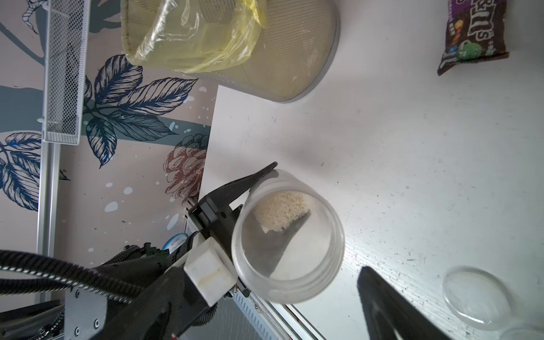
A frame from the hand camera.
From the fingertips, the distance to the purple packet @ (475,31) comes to 12.9 inches.
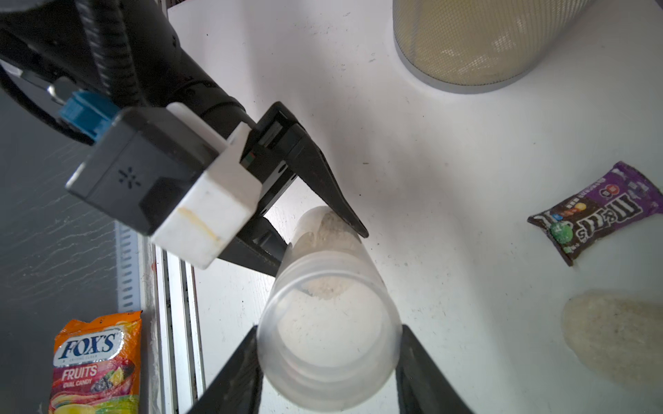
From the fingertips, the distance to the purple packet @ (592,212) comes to 12.7 inches.
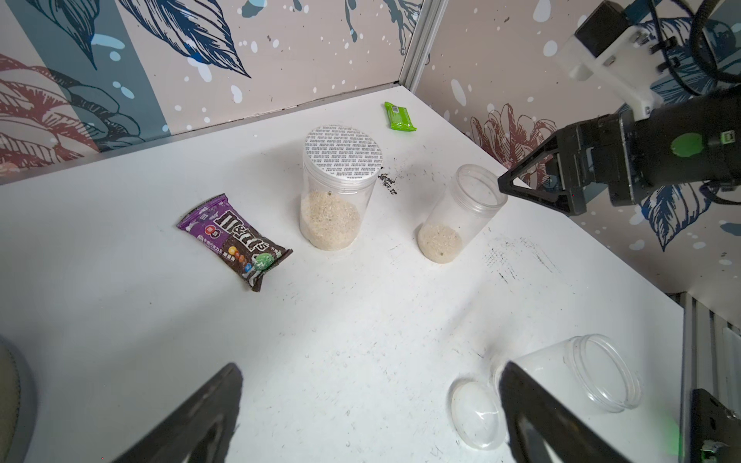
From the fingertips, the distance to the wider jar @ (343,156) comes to 8.1 inches.
